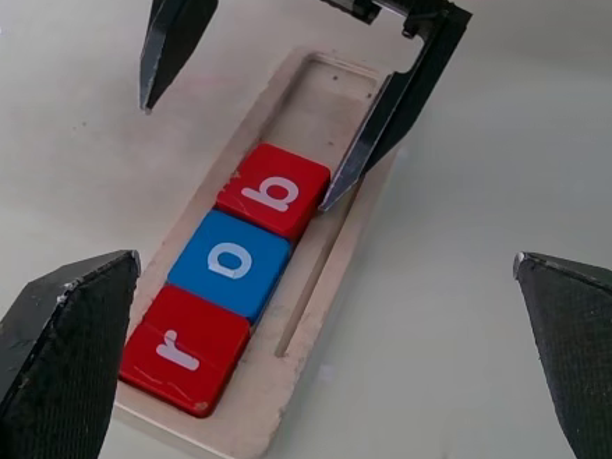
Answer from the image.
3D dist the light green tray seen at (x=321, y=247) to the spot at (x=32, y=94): not in the image
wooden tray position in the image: (x=326, y=102)
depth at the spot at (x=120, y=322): 9.0 cm
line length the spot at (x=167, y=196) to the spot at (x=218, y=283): 4.8 cm
